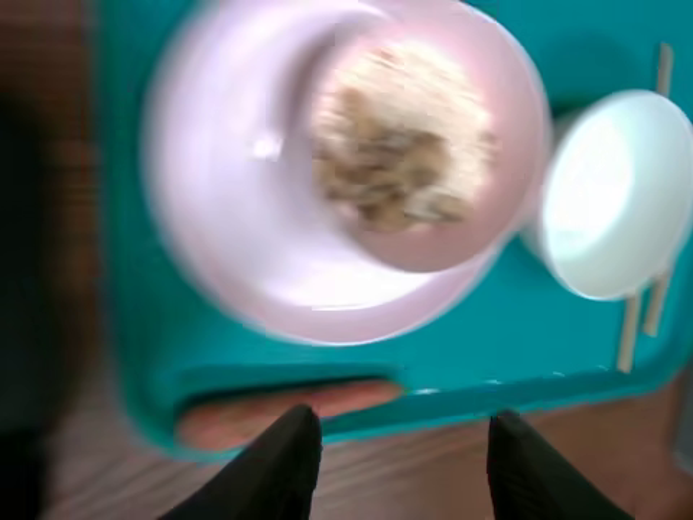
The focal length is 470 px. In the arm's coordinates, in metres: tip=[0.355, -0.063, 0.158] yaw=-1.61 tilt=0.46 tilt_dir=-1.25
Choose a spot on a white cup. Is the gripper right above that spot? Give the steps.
White cup: pixel (614, 217)
Where the gripper would land: (271, 242)
Error right in the image ≈ 0.221 m
Error up in the image ≈ -0.001 m
Image right, in the arm's axes = (cos(yaw), sin(yaw)) = (cos(-1.61), sin(-1.61)) = (-0.039, -0.999)
Image up, in the arm's axes = (-sin(yaw), cos(yaw)) = (0.999, -0.039)
Move = error right * image right + error up * image up = 0.221 * (-0.039, -0.999) + (-0.001) * (0.999, -0.039) = (-0.010, -0.221) m
Target = tip + move = (0.355, -0.063) + (-0.010, -0.221) = (0.345, -0.284) m
Length of the move = sqrt((-0.010)^2 + (-0.221)^2) = 0.221 m
Lined up (within 0.02 m)? 0.221 >= 0.02, so no
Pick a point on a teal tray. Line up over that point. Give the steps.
Teal tray: pixel (514, 353)
Where the gripper would land: (271, 242)
Error right in the image ≈ 0.161 m
Error up in the image ≈ -0.097 m
Image right, in the arm's axes = (cos(yaw), sin(yaw)) = (cos(-1.61), sin(-1.61)) = (-0.039, -0.999)
Image up, in the arm's axes = (-sin(yaw), cos(yaw)) = (0.999, -0.039)
Move = error right * image right + error up * image up = 0.161 * (-0.039, -0.999) + (-0.097) * (0.999, -0.039) = (-0.103, -0.157) m
Target = tip + move = (0.355, -0.063) + (-0.103, -0.157) = (0.252, -0.220) m
Length of the move = sqrt((-0.103)^2 + (-0.157)^2) = 0.188 m
Lined up already (within 0.02 m)? 0.188 >= 0.02, so no
